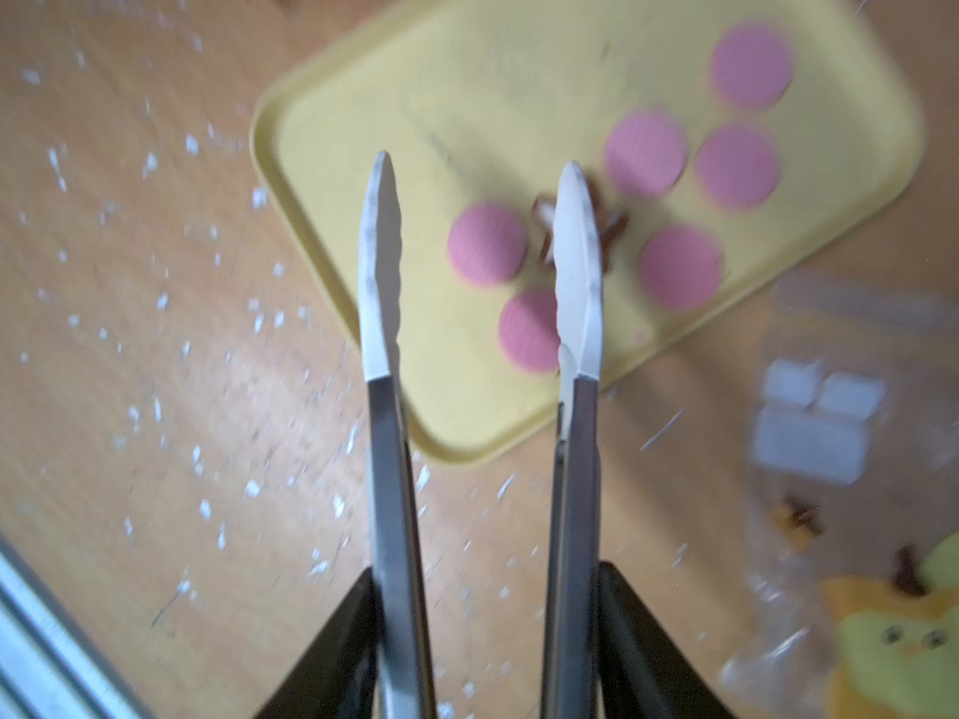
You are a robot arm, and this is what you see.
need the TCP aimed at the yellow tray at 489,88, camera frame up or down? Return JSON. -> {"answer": "up"}
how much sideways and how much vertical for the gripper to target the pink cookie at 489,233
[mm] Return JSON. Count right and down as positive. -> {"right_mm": 4, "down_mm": -46}
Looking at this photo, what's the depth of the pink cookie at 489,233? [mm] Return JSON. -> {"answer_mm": 218}
